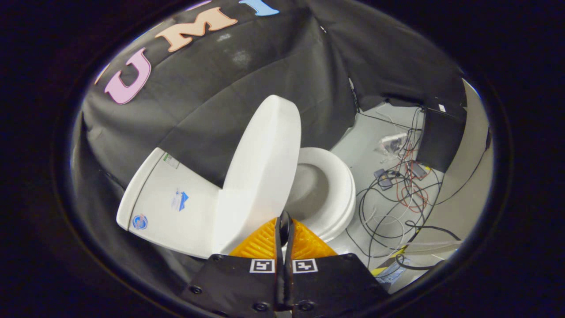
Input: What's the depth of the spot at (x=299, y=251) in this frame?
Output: 8.0 centimetres
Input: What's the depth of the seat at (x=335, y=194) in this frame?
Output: 30.3 centimetres
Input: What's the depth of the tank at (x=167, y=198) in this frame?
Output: 30.0 centimetres
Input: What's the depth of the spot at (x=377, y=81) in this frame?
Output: 75.9 centimetres
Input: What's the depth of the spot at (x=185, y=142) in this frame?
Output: 53.7 centimetres
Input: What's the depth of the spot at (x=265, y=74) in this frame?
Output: 55.6 centimetres
